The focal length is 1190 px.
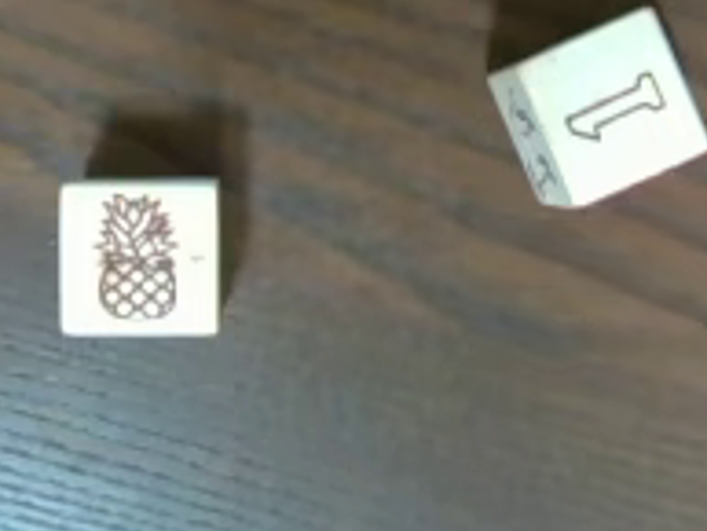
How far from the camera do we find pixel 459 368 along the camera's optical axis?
265 millimetres

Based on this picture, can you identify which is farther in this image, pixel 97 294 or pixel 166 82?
pixel 166 82

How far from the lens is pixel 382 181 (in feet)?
0.854

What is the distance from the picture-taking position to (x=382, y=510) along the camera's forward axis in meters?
0.266

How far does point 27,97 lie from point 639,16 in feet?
0.418

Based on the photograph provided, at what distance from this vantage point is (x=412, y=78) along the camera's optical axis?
259 mm

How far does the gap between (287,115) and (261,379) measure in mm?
58

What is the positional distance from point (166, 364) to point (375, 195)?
5.8 cm

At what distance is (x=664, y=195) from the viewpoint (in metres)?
0.266

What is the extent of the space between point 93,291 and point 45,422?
1.84 inches

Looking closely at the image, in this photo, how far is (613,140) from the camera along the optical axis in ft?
0.763

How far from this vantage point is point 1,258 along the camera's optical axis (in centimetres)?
25.4

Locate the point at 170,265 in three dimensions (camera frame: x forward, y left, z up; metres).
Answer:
(0.227, 0.035, 0.000)

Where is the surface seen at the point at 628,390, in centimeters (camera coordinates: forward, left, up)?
(26.9, -5.9, -2.7)

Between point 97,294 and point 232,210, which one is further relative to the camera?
point 232,210

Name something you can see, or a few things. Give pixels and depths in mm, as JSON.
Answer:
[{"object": "pineapple block", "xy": [144, 258], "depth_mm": 226}]

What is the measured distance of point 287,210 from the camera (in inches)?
10.19
